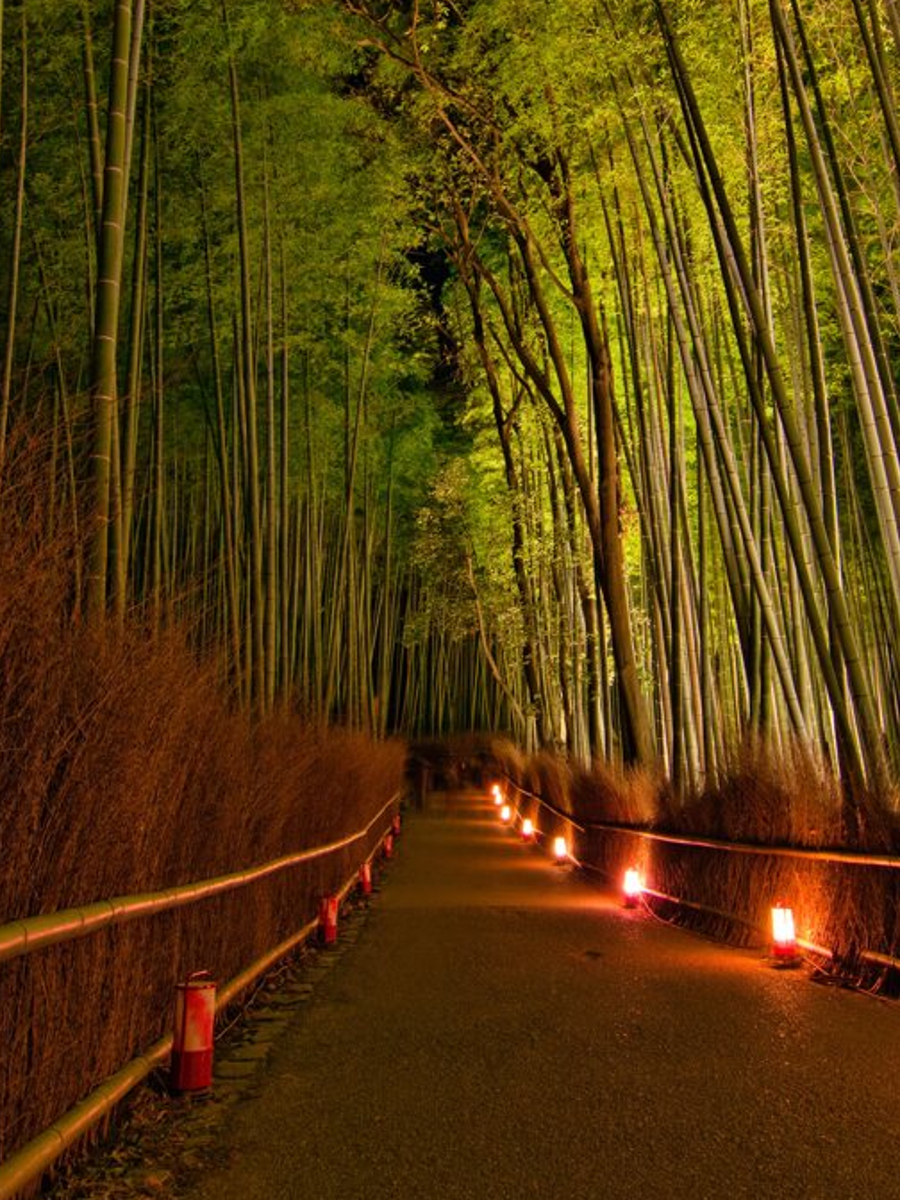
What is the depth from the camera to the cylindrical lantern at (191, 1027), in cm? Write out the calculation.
Opposite edges: (198, 974), (190, 1094)
Real span parallel to the image plane ≈ 33.6 cm
Span in pixels = √((198 - 190)² + (1094 - 974)²) = 120 px
Focal length ≈ 1100 px
Distance = focal length × real span / span in pixels = 1100 × 33.6 / 120 = 308.0 cm
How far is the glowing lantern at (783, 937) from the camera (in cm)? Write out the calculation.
Opposite edges: (784, 905), (785, 968)
Real span parallel to the image plane ≈ 28.1 cm
Span in pixels = √((785 - 784)² + (968 - 905)²) = 63 px
Distance = focal length × real span / span in pixels = 1100 × 28.1 / 63 = 490.6 cm
